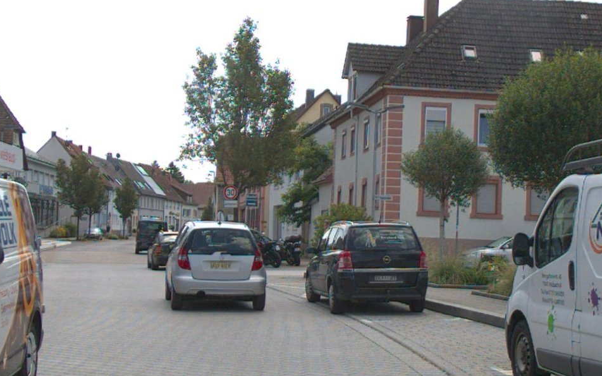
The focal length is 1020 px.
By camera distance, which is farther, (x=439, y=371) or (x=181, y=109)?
(x=181, y=109)

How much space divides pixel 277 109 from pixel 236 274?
87.0 feet

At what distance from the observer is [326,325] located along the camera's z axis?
1628cm

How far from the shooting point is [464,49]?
146ft

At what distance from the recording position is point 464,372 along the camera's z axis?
10524 mm

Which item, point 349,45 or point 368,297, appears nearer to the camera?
point 368,297

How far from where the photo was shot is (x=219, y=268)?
18393 millimetres

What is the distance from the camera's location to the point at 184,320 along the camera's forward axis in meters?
16.7

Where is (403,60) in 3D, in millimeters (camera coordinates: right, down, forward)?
(4594, -5458, 46142)

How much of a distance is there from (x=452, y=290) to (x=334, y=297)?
16.7 feet

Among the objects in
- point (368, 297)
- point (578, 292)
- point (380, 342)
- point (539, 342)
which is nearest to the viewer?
point (578, 292)

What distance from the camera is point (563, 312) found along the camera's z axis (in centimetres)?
862

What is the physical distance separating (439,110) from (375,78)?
7954 mm

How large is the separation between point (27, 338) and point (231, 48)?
121 ft

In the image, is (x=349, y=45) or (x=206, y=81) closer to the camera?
(x=206, y=81)

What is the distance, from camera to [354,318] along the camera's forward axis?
1721 cm

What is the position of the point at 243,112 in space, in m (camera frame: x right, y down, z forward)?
(-2.50, -3.14, 44.79)

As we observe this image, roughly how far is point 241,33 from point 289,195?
696 inches

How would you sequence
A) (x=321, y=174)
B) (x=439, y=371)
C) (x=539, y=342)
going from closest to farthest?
(x=539, y=342), (x=439, y=371), (x=321, y=174)

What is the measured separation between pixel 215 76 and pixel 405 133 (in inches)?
356

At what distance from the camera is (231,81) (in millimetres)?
42809

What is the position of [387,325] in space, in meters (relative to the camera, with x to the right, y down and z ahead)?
(1.35, 2.04, 15.77)

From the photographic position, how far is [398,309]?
1863 cm
